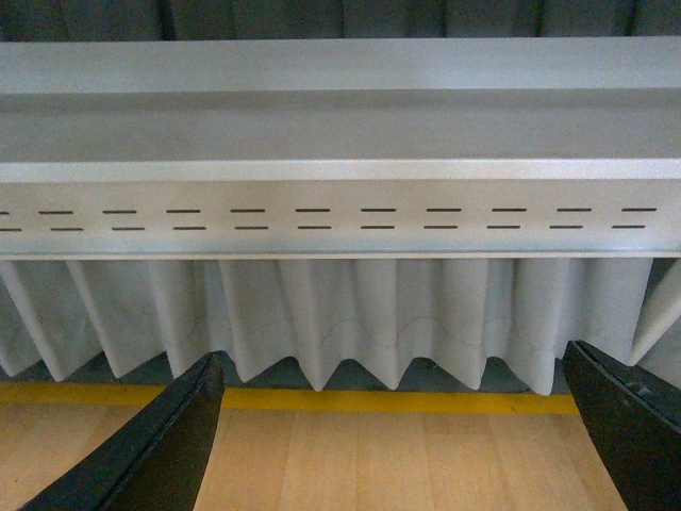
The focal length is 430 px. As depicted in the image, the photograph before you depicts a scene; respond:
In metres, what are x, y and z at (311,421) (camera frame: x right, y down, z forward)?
(-0.051, 0.277, 0.730)

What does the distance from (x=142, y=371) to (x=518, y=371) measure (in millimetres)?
651

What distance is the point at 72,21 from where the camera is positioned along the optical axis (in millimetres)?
521

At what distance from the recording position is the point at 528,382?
705 millimetres

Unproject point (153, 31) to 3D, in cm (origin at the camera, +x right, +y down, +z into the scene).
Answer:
(-23.8, -29.2, 53.5)

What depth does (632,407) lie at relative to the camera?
7.6 cm

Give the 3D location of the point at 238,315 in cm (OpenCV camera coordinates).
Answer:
(-18.3, 9.9, 75.9)

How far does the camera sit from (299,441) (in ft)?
2.34

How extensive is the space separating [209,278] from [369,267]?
0.29 meters

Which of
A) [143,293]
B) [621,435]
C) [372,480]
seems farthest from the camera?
[143,293]

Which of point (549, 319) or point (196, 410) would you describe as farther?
point (549, 319)

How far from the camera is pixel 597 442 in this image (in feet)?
0.29

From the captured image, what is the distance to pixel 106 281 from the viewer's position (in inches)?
29.59

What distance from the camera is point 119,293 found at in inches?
30.29

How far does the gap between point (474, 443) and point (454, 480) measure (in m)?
0.07

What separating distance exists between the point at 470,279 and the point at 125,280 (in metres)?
0.61

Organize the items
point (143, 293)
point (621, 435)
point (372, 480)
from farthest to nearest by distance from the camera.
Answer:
point (143, 293), point (372, 480), point (621, 435)

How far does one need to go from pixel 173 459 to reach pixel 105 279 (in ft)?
2.56

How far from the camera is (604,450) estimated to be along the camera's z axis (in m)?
0.09

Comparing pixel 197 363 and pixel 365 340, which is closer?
pixel 197 363

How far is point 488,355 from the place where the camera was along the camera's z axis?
0.73 m

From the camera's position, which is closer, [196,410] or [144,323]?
[196,410]

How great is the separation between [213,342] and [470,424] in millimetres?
466
